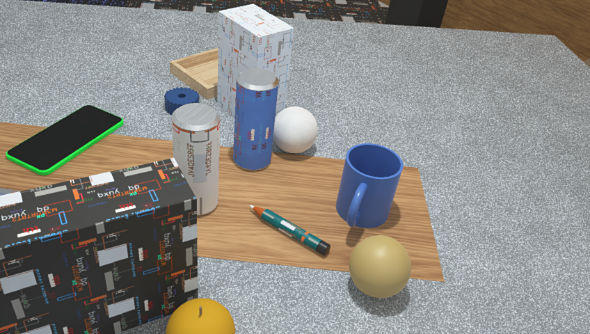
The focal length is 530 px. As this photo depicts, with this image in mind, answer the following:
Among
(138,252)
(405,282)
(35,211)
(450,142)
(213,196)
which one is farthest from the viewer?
(450,142)

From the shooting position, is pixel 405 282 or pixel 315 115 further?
pixel 315 115

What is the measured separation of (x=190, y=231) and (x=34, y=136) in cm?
37.3

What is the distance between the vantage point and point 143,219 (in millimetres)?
439

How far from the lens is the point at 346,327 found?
1.789ft

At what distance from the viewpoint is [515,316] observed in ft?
1.901

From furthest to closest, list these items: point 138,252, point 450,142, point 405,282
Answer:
point 450,142 > point 405,282 > point 138,252

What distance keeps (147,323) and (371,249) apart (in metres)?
0.239

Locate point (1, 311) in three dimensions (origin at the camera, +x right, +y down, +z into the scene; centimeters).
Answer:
(-23.7, 11.6, 42.5)

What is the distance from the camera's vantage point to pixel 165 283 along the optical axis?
501 mm

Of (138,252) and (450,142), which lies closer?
(138,252)

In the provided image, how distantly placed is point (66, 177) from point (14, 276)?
28.5 cm

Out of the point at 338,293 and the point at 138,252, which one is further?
the point at 338,293

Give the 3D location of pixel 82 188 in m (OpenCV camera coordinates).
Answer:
(-0.181, 0.019, 0.447)

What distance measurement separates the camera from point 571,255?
2.180 ft

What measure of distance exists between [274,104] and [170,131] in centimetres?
19.3

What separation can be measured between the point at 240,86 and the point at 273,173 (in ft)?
0.453

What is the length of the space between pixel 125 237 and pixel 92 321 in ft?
0.339

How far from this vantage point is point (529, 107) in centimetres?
95.3

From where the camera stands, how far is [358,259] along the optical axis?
55.2 centimetres

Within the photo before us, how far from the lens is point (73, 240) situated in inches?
16.40

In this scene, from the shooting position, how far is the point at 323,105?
882mm

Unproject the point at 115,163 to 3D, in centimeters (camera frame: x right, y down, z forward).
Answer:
(-24.1, -0.5, 70.8)
